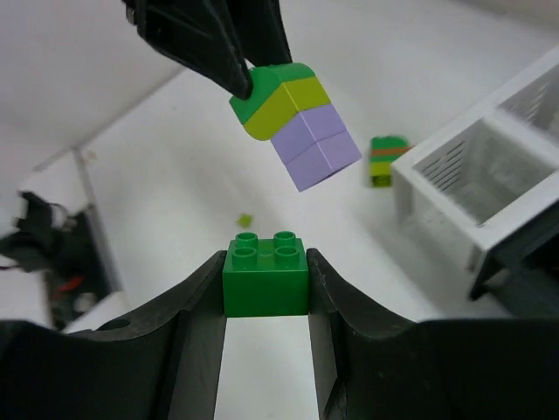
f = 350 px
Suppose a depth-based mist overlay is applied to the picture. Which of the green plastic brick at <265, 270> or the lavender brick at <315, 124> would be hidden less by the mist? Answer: the green plastic brick
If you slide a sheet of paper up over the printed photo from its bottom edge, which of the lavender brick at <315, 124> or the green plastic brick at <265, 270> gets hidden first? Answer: the green plastic brick
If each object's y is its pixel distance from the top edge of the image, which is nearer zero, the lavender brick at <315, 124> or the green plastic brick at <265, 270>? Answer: the lavender brick
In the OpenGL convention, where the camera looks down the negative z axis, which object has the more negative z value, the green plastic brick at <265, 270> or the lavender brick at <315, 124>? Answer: the lavender brick
